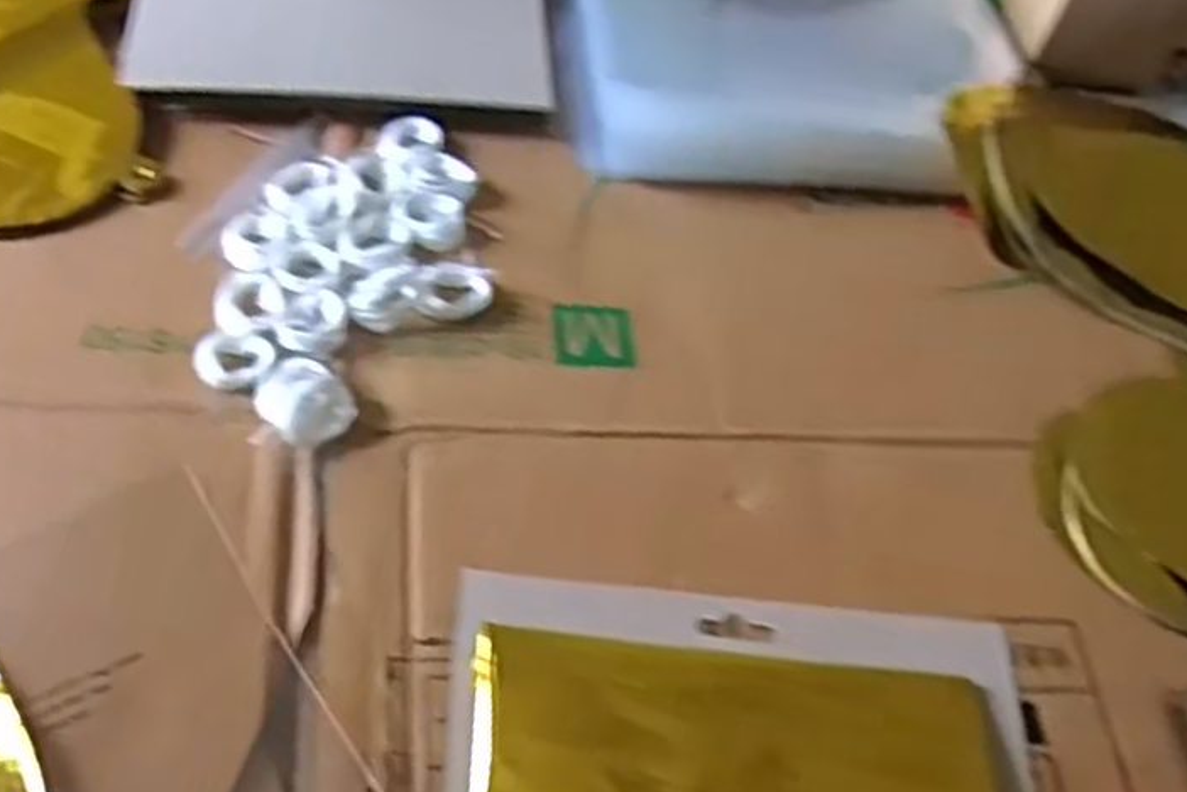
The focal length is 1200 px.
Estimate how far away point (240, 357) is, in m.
0.460
